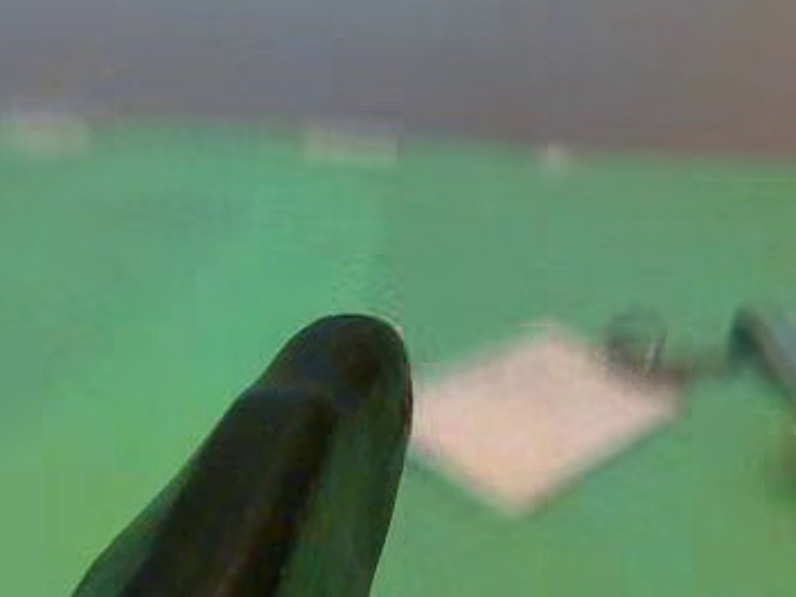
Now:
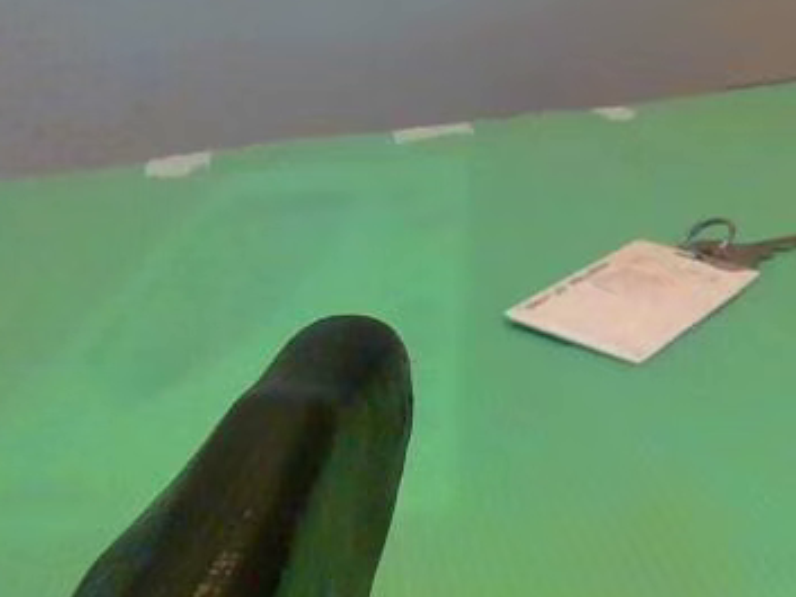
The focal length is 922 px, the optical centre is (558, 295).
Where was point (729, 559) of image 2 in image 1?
out of view
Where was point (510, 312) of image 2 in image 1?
hidden
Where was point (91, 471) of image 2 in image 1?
out of view
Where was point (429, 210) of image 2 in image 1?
[312, 238]
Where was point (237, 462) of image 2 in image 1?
on the gripper
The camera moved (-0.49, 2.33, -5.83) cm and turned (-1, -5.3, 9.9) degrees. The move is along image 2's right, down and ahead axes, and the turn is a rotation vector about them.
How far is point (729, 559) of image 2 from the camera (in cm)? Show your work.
Same point in image 1: out of view, so can't triangulate
Depth by eye ~ 18.5 cm
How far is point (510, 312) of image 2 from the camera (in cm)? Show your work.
Same point in image 1: hidden, so can't triangulate
Depth by eye ~ 29.2 cm
